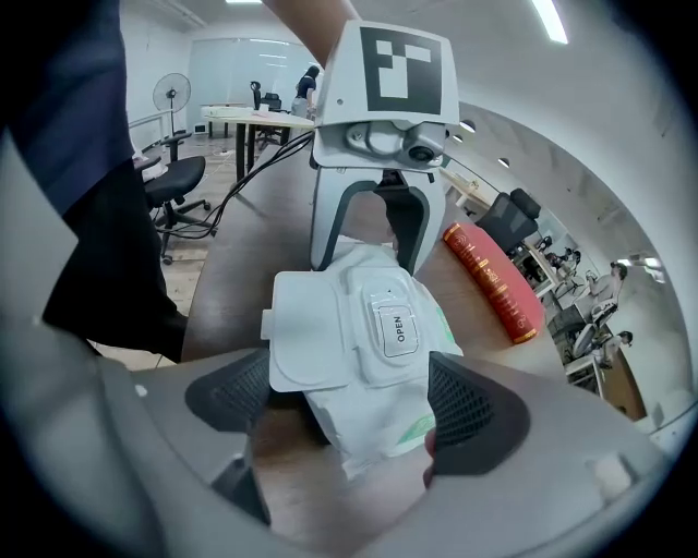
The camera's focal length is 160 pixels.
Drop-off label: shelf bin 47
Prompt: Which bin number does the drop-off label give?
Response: Bin 47

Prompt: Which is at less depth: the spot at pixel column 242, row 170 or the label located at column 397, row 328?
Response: The label located at column 397, row 328

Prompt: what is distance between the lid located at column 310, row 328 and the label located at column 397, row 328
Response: 7 centimeters

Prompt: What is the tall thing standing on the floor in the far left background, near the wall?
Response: A standing fan

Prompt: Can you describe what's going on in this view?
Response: A pack of wipes with its lid flipped open sits on a brown table between my gripper's jaws, with a second gripper reaching in from the far side. A red packet with gold markings lies to the right. Behind are office chairs, desks, a standing fan and several people in a white-walled room.

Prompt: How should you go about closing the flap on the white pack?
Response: Swing the open flap over gently and press it down until it shuts, without squeezing the soft pack.

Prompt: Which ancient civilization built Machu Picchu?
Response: Machu Picchu was built by the Inca in the fifteenth century.

